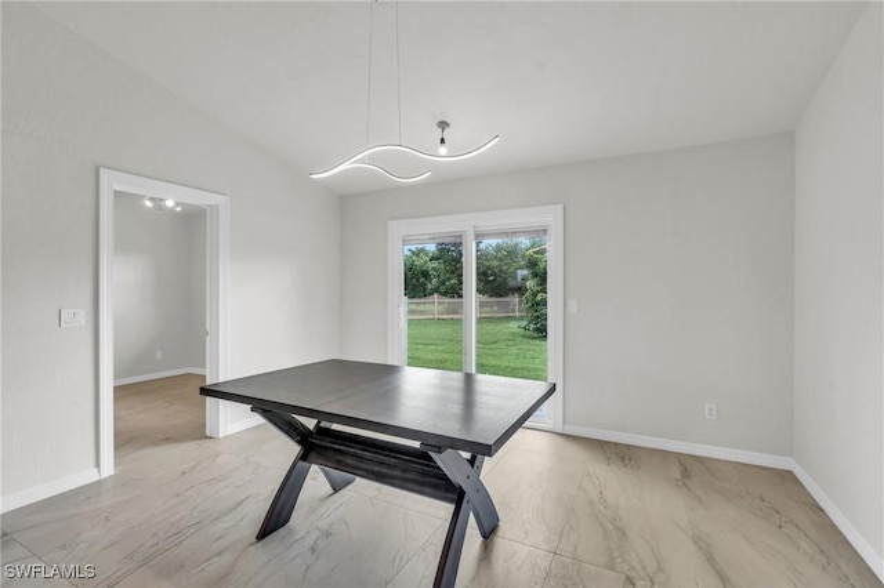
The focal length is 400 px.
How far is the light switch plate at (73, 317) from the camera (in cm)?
262.1
